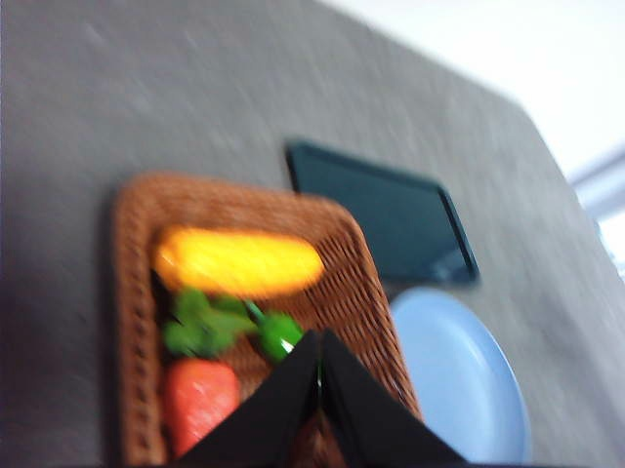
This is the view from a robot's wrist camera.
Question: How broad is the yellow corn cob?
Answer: 0.047 m

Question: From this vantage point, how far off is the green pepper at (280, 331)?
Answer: 0.305 m

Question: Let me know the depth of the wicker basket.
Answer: 0.363 m

